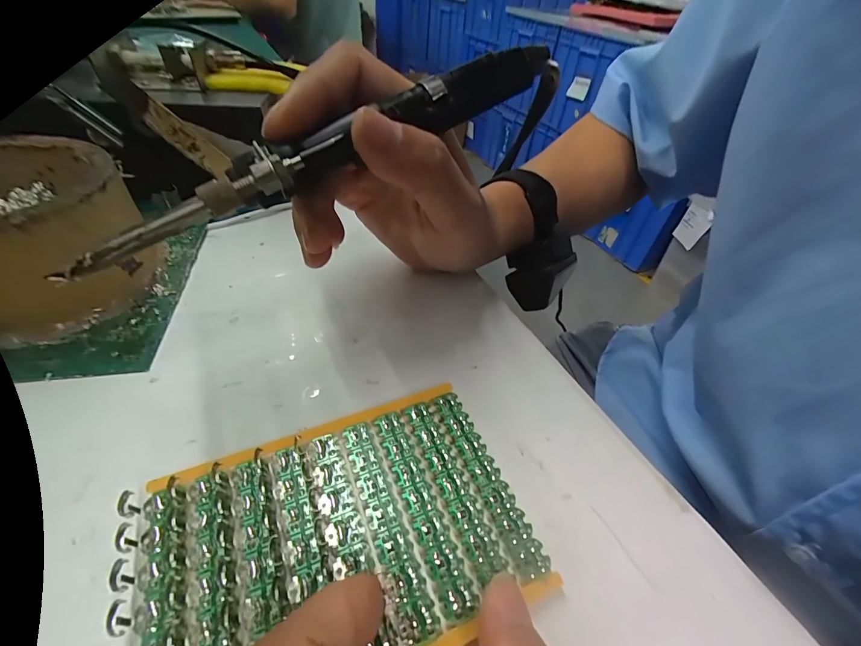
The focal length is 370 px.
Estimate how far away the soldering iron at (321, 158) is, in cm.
13.5
